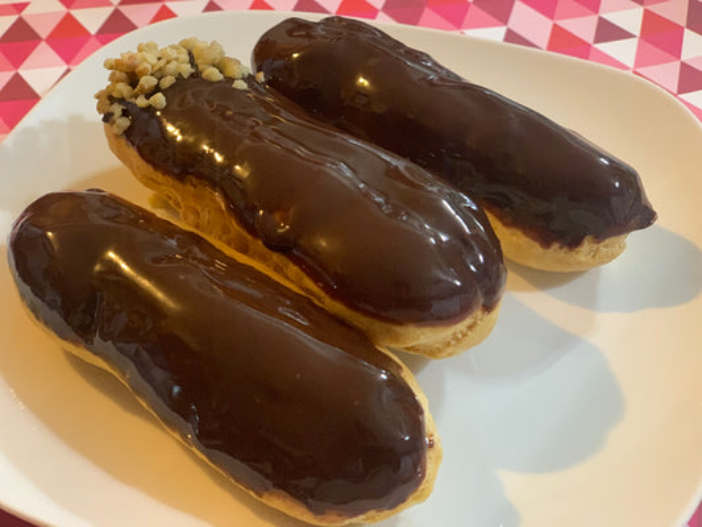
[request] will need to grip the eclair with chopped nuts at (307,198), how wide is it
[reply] That'd be about 4.1 centimetres.
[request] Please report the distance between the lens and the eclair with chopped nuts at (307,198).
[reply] The camera is 29.6 centimetres from the eclair with chopped nuts at (307,198).
